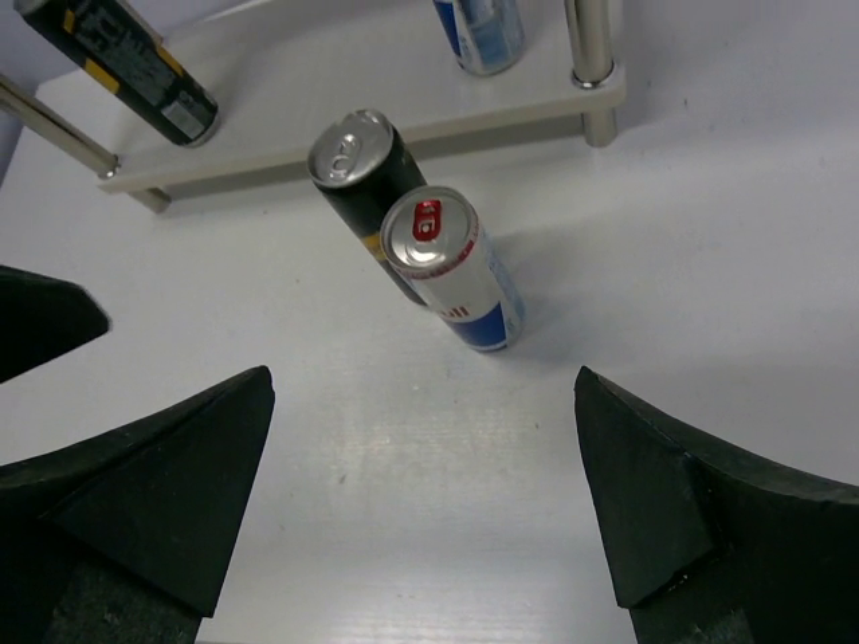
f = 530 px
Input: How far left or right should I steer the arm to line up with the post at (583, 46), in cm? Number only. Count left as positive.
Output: -9.2
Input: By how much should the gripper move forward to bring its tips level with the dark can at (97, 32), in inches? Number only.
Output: 12.6
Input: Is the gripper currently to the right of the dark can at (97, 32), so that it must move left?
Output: yes
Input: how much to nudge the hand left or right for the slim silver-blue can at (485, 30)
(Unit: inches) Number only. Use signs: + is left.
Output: -1.3
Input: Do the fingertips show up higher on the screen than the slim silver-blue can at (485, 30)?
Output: no
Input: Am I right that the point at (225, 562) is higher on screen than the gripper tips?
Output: no
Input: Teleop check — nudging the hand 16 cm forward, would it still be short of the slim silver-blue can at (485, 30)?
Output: yes
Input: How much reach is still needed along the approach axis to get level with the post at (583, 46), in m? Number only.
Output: 0.260
